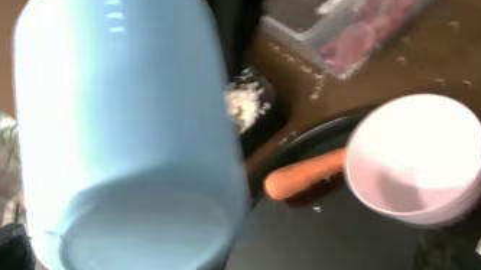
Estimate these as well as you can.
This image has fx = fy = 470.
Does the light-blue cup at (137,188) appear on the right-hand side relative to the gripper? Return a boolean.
False
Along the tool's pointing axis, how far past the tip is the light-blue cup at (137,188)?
Approximately 3.3 centimeters.
